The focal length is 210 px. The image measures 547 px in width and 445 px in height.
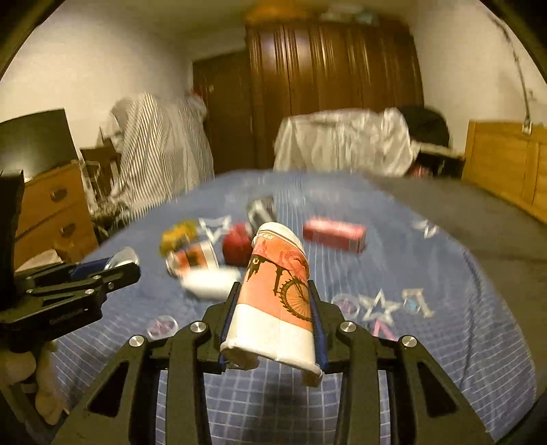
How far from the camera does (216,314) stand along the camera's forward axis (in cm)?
8.7

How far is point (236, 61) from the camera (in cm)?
191.1

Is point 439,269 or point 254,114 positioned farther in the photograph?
point 254,114

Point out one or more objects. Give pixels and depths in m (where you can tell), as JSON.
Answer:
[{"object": "wooden headboard", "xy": [506, 164]}, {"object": "dresser", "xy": [51, 212]}, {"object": "crushed paper cup", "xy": [274, 291], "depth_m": 0.096}, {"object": "dark wardrobe", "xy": [335, 86], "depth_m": 1.581}, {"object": "grey blanket", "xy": [479, 223]}]

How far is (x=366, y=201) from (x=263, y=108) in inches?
63.76

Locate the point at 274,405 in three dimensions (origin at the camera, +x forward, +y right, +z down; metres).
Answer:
(0.131, 0.001, 0.138)

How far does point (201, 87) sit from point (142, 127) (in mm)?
1531

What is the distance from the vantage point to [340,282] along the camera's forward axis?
0.901 feet

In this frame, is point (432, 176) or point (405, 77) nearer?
point (432, 176)

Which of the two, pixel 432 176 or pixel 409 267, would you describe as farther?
pixel 432 176

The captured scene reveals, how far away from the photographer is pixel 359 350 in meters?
0.062

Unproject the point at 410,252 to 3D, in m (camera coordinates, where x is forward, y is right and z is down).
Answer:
(0.332, 0.256, 0.030)

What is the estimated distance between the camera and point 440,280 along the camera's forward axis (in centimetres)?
24.6

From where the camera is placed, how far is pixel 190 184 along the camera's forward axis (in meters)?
1.593

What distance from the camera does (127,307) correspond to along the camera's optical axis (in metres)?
0.233

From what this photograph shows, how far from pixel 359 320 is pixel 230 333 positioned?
0.186 metres

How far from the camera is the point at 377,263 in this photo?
31.1 centimetres

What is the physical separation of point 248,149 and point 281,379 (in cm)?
252.1
